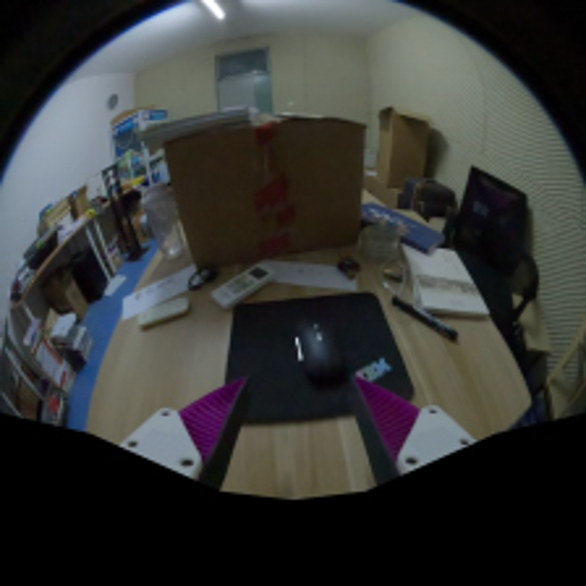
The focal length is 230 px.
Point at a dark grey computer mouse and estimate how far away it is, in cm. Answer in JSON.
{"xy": [320, 354], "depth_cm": 28.4}
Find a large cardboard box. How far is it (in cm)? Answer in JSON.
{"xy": [241, 194], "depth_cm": 41.6}
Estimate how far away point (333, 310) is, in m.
0.387
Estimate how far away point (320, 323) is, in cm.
36.8
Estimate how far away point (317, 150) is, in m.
0.389
